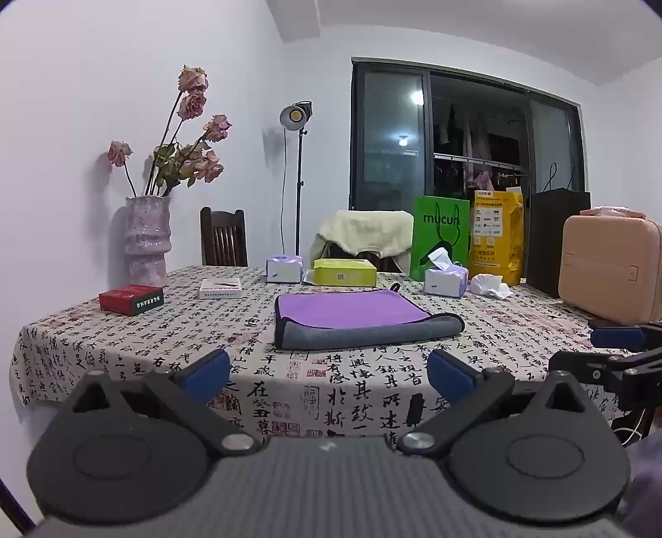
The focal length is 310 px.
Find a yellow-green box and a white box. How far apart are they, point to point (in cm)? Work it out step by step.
Yellow-green box: pixel (332, 271), depth ≈ 82.6 cm
White box: pixel (284, 270), depth ≈ 83.9 cm
Offset in the image plane ≈ 13.1 cm
Depth offset = 83.9 - 82.6 = 1.3 cm
Total distance = √(offset in the image plane² + depth offset²) = √(13.1² + 1.3²) = 13.2 cm
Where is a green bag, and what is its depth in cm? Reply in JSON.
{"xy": [440, 219], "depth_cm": 90.9}
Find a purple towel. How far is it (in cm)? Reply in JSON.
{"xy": [382, 307], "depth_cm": 61.1}
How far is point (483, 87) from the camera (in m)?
2.298
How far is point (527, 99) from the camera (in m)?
2.101
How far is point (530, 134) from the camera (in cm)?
216.2
